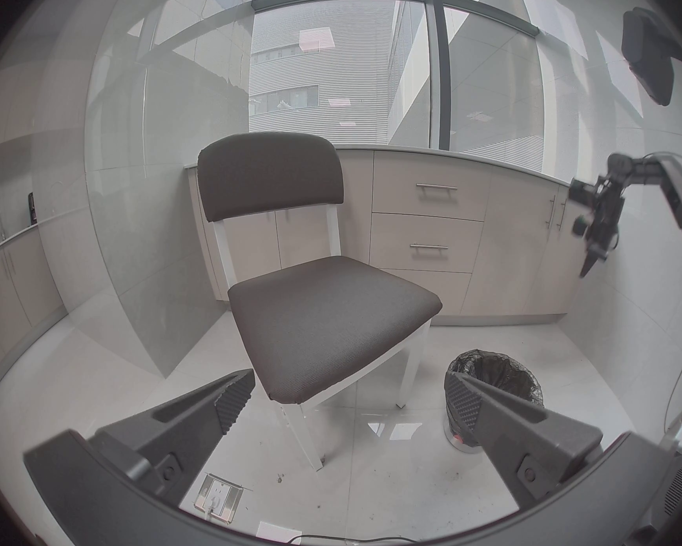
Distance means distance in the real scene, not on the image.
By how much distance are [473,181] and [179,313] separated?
4.247 ft

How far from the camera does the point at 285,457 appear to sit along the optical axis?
0.440 meters

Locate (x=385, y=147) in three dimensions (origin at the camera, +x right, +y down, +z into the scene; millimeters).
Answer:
(150, -426, 611)

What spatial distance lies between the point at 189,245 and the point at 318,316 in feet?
2.609

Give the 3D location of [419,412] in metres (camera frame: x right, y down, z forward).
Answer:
(0.260, 0.465, 0.566)

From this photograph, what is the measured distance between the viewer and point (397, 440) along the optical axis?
487 millimetres

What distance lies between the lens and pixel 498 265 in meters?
0.741

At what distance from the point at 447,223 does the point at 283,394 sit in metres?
0.757

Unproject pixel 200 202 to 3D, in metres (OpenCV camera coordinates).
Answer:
(-0.621, -0.311, 0.763)

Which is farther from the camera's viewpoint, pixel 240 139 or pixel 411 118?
pixel 411 118

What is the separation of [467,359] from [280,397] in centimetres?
50.3

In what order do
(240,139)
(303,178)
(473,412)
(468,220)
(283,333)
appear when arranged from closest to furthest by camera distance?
(473,412)
(283,333)
(240,139)
(303,178)
(468,220)

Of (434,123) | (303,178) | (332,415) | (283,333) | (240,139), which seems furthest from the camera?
(434,123)

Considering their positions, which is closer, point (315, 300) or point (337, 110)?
point (315, 300)

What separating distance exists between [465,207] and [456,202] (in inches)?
1.60

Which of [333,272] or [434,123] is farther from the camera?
[434,123]

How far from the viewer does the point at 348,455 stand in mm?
454

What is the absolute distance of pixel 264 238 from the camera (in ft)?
2.641

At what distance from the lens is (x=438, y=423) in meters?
0.520

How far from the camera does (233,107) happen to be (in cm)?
87.6

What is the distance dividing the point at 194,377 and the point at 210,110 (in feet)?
3.991

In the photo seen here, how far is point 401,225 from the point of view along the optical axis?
730 millimetres

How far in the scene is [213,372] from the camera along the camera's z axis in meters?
0.698
